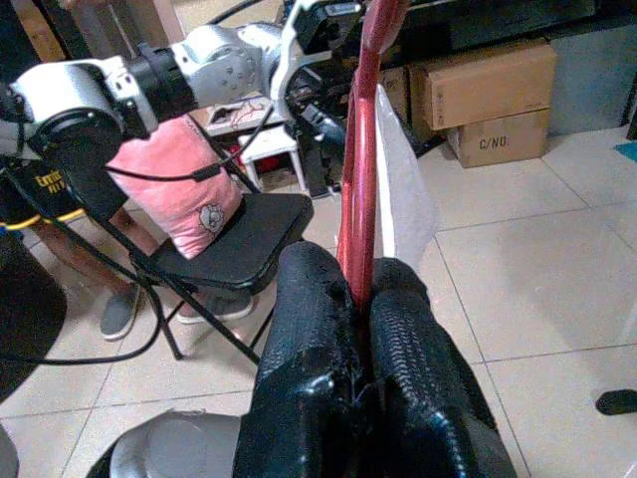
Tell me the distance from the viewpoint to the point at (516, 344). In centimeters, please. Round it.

about 100 centimeters

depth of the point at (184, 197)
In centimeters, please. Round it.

about 95 centimeters

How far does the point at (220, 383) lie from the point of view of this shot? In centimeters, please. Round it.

about 111 centimeters

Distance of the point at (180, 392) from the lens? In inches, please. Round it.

about 44 inches

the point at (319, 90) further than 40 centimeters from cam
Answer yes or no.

no

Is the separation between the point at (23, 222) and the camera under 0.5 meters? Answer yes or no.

no

